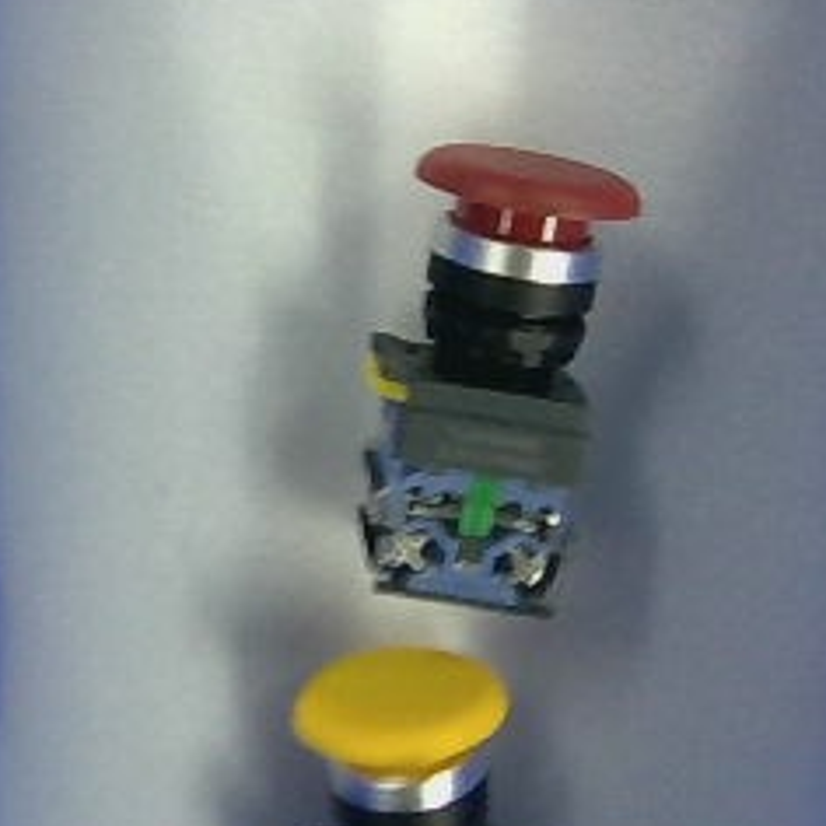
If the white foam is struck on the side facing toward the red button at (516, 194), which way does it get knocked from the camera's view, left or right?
left
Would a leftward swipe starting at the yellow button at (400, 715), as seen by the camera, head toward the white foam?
yes
